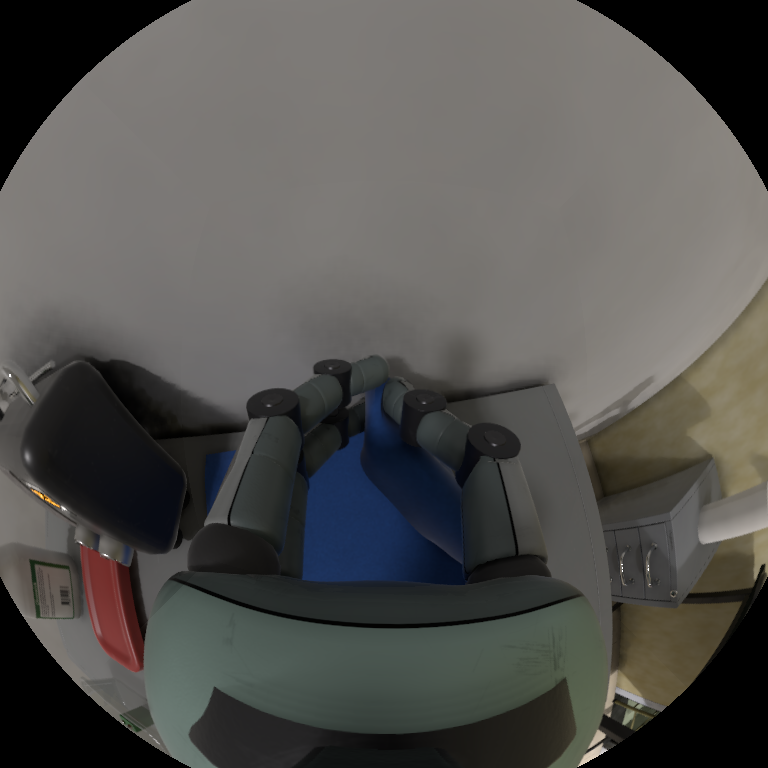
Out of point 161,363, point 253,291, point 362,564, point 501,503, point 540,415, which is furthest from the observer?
point 540,415

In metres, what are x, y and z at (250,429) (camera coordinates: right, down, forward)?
(-0.038, 0.013, 0.066)

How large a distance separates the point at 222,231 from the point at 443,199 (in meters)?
0.085

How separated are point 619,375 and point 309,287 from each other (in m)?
0.445

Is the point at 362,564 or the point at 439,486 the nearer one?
the point at 439,486

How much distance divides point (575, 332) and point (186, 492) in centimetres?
36.3

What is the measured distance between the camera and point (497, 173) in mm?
69

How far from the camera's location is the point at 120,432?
10.0 centimetres

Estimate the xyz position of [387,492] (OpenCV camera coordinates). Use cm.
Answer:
(0.2, 5.4, 12.0)

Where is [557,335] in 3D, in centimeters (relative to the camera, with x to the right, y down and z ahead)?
(13.7, -3.8, 17.1)

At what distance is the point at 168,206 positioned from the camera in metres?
0.055

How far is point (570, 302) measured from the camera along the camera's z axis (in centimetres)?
13.8

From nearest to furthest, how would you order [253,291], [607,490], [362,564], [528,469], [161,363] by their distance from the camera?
1. [253,291]
2. [161,363]
3. [362,564]
4. [528,469]
5. [607,490]

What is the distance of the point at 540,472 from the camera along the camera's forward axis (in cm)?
18.5

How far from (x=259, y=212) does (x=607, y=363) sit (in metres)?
0.367

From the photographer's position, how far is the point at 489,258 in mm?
106

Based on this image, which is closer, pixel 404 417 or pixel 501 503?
pixel 501 503

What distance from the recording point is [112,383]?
0.124m

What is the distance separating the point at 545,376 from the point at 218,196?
0.291 meters

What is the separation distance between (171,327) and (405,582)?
152 millimetres

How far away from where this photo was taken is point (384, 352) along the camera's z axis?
0.160 meters

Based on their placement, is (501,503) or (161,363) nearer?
(501,503)

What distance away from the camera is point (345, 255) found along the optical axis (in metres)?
0.097
